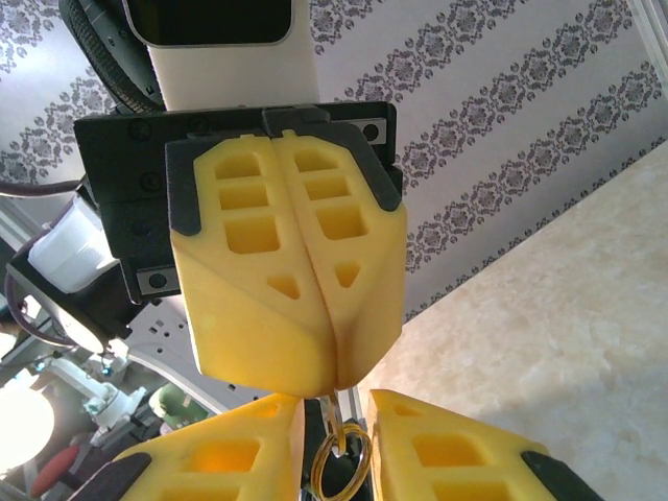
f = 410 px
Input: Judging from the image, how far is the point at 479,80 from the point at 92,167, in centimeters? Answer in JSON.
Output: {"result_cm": 68.6}
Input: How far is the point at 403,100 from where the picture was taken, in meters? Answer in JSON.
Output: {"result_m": 0.675}
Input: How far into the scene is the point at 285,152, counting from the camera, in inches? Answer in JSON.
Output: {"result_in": 4.0}
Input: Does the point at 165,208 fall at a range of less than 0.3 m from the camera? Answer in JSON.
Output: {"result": true}
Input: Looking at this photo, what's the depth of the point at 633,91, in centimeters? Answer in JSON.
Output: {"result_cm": 69.1}
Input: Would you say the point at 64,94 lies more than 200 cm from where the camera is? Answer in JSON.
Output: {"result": false}
